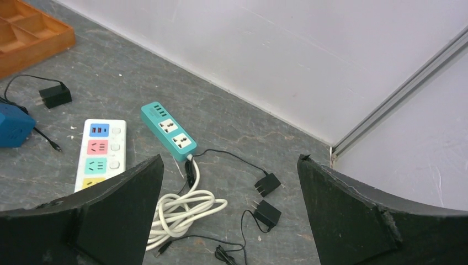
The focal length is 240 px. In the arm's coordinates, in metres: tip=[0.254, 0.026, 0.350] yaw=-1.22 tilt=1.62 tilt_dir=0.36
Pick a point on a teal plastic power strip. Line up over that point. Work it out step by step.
Teal plastic power strip: pixel (176, 140)
Spot straight below the gripper: below the image
Error right in the image ≈ -0.028 m
Error up in the image ≈ 0.253 m
Image right, in the arm's axes = (cos(yaw), sin(yaw)) = (cos(-1.22), sin(-1.22)) = (0.344, -0.939)
Image up, in the arm's axes = (-sin(yaw), cos(yaw)) = (0.939, 0.344)
Move = error right × image right + error up × image up = -0.028 × (0.344, -0.939) + 0.253 × (0.939, 0.344) = (0.228, 0.113) m
Target = tip + move = (0.254, 0.026) + (0.228, 0.113) = (0.482, 0.139) m
Length of the move = √(0.228² + 0.113²) = 0.254 m
Lined up before moving (within 0.02 m)? 0.254 ≥ 0.02, so no
